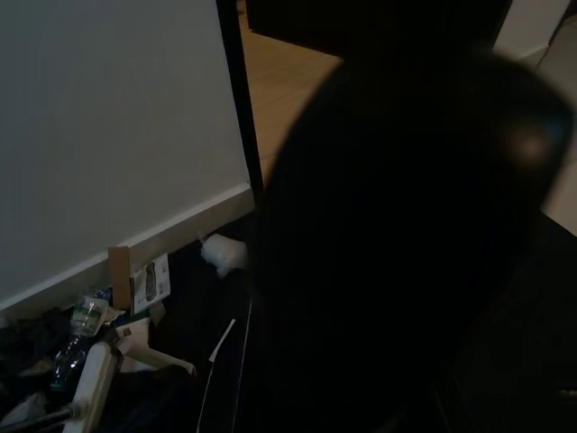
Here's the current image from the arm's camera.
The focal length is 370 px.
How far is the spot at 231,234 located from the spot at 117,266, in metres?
About 0.256 metres
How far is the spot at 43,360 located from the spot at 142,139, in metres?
About 0.439 metres
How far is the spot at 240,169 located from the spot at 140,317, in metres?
About 0.371 metres
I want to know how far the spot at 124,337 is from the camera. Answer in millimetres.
About 685 millimetres
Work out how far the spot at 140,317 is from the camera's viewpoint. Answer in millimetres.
About 724 millimetres
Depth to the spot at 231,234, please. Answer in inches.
About 34.3 inches
